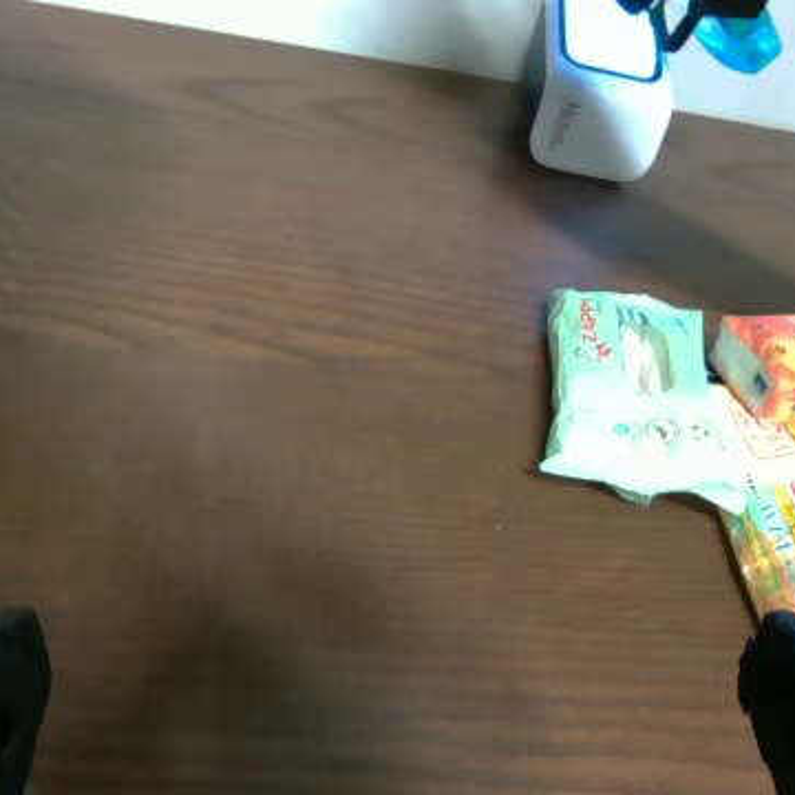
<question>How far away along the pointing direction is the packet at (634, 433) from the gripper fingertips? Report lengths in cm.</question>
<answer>18.7cm</answer>
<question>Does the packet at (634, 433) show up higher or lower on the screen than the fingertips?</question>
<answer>Higher</answer>
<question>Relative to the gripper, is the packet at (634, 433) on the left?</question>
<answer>Nope</answer>
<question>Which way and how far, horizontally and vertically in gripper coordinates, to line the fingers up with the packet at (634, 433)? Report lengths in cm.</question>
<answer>Right: 10.1cm, down: 6.9cm</answer>
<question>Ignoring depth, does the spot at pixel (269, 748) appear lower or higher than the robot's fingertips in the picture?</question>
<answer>Lower</answer>
